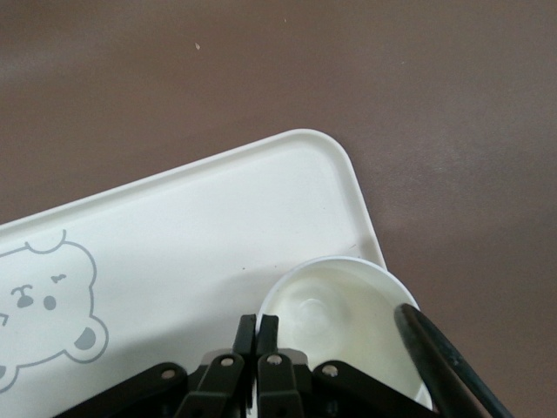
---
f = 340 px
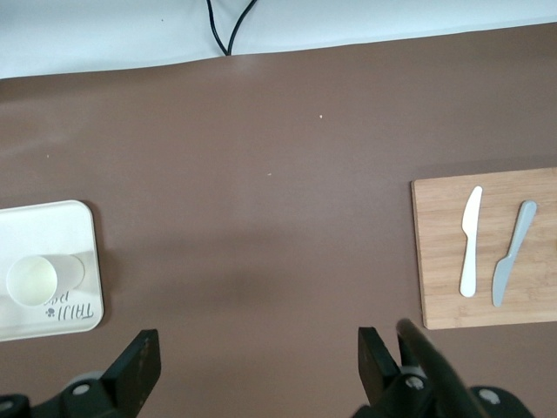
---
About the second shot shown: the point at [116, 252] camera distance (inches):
22.2
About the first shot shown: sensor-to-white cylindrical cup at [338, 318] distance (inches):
8.2
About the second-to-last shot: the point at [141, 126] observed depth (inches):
9.2
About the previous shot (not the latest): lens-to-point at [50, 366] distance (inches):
8.7
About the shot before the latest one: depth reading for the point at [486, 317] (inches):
9.0
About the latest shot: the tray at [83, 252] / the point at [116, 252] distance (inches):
2.2
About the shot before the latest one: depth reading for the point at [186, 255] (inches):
8.8
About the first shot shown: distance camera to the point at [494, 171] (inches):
9.2
